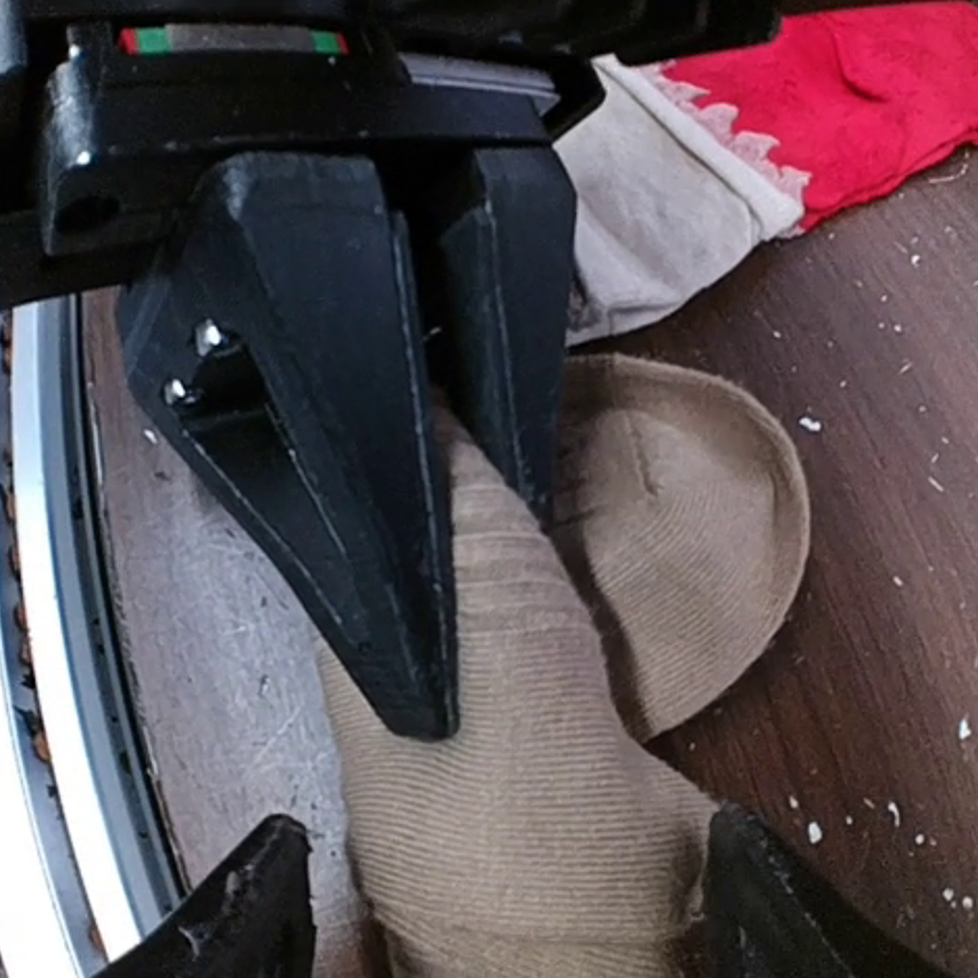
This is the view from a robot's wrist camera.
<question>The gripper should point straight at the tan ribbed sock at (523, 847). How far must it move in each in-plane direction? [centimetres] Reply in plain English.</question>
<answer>0.2 centimetres to the right and 1.1 centimetres up, then it's aligned.</answer>
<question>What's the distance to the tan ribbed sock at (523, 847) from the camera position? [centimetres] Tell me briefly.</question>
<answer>Estimated at 8.2 centimetres.</answer>
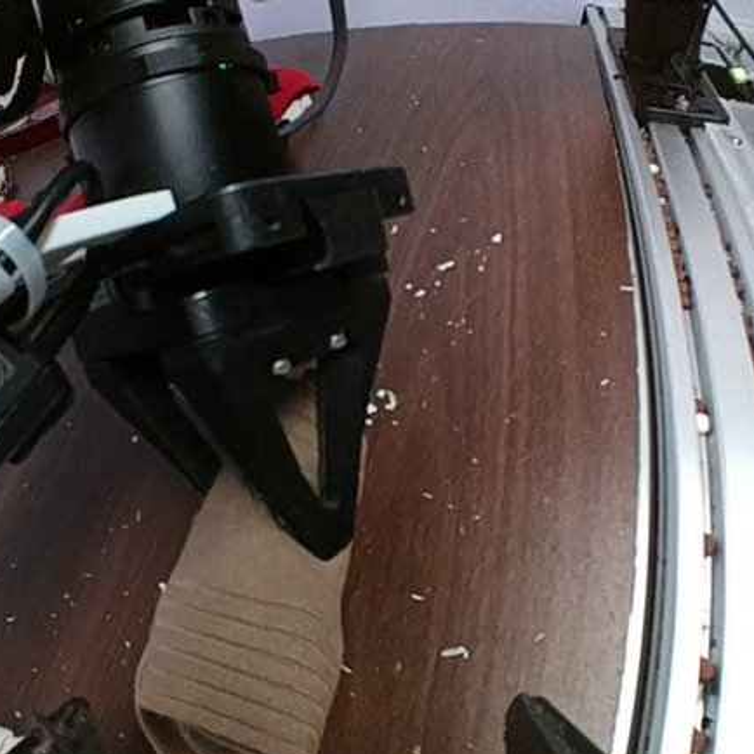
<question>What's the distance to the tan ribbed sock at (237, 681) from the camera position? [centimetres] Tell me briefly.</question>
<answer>Estimated at 13.7 centimetres.</answer>
